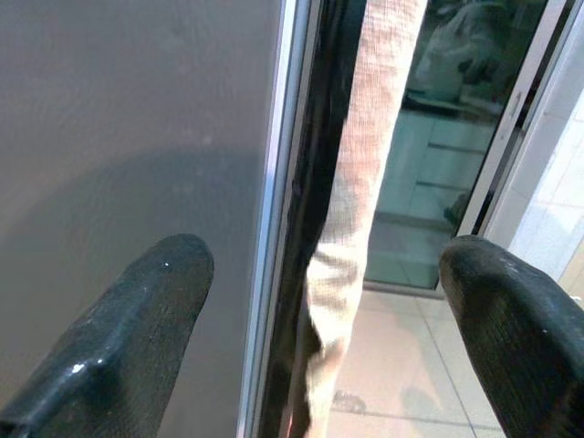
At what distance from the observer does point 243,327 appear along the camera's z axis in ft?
0.526

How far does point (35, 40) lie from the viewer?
10.7 cm

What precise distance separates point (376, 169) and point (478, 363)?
0.251 feet

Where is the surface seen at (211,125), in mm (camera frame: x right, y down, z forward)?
(-27, -30, 119)

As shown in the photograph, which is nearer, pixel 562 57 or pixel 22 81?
pixel 22 81

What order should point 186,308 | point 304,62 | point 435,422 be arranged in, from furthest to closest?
1. point 435,422
2. point 304,62
3. point 186,308

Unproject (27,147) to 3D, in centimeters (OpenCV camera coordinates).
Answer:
(-9.1, -2.4, 12.5)

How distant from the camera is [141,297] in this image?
0.066 meters

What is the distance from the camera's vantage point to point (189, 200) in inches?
5.22

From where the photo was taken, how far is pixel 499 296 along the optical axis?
7.2cm

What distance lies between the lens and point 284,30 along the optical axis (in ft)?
0.348

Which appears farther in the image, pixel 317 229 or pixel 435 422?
pixel 435 422

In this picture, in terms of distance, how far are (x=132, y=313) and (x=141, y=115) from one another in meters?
0.077

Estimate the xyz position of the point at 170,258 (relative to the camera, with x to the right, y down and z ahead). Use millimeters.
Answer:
(-27, 8, 80)

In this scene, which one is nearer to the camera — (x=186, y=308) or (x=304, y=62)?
(x=186, y=308)

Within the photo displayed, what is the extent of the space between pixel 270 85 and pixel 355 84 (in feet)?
0.089

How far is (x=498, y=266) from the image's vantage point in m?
0.077

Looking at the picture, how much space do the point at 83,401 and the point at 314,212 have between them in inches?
3.79

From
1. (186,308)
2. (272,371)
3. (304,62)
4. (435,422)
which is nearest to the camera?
(186,308)

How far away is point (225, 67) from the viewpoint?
110 millimetres

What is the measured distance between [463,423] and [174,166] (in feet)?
3.914

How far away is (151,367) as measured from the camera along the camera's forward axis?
0.215ft

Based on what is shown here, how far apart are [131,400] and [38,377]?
0.014 metres
